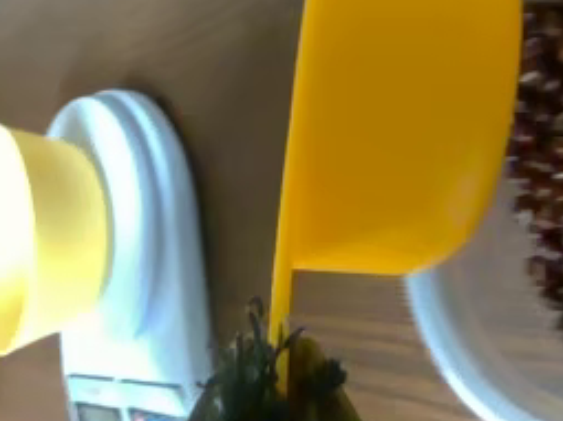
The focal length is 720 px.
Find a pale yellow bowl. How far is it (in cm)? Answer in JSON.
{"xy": [32, 206], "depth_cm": 33.5}
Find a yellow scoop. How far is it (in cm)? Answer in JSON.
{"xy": [409, 36], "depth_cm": 9.6}
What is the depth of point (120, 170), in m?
0.36
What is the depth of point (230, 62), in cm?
36.2
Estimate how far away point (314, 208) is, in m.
0.09
